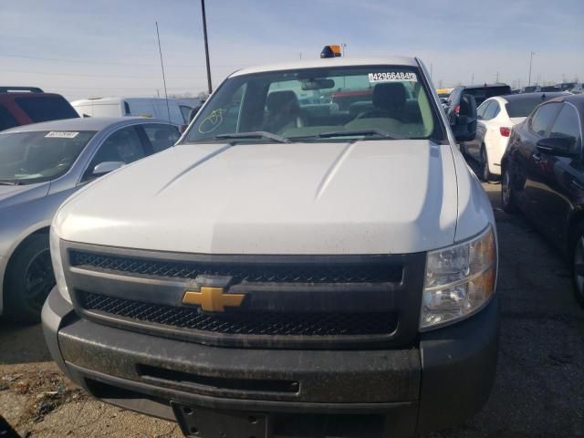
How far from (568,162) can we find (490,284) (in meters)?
2.64

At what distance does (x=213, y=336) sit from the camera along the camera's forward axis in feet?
5.86

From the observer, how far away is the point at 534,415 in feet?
7.80

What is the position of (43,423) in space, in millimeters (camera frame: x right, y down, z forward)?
(-1415, 1165, 2535)

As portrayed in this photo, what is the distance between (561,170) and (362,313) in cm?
314

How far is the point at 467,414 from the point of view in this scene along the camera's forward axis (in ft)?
5.75

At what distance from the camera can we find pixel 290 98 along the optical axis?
341 cm

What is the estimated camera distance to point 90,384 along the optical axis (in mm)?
2037

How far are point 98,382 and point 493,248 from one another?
1.84 m

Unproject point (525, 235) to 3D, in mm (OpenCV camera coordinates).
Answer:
(2730, 198, 5219)

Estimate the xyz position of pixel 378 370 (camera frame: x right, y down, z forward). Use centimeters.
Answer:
(32, 56, 163)

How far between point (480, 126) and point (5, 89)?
883cm

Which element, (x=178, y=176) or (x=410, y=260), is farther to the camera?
(x=178, y=176)

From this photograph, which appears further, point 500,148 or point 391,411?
point 500,148

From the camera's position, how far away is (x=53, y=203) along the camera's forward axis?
378cm

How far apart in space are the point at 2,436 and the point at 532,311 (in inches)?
137

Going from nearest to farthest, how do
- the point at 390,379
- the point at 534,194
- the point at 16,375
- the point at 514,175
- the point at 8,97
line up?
1. the point at 390,379
2. the point at 16,375
3. the point at 534,194
4. the point at 514,175
5. the point at 8,97

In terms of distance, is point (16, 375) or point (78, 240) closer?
point (78, 240)

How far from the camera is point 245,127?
3.38 meters

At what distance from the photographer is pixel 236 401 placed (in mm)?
1728

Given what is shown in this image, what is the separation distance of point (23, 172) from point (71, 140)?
0.59m

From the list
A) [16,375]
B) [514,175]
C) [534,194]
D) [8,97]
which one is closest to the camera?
[16,375]

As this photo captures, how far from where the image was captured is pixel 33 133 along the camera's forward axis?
476 cm
